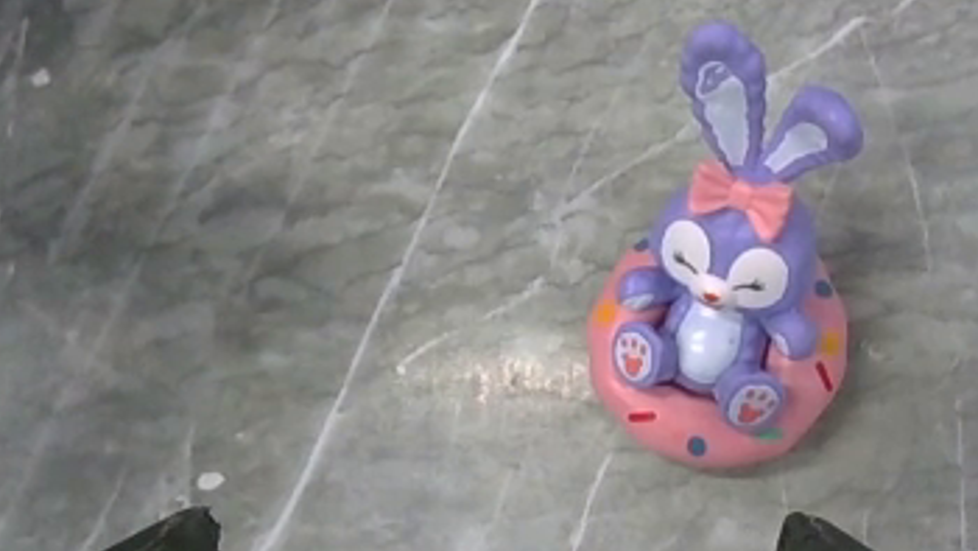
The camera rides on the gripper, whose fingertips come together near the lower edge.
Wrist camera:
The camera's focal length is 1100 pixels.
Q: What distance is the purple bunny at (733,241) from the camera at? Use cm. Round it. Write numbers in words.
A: Twenty-three centimetres
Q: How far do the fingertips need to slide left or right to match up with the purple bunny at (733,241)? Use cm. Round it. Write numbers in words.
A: Five centimetres to the right
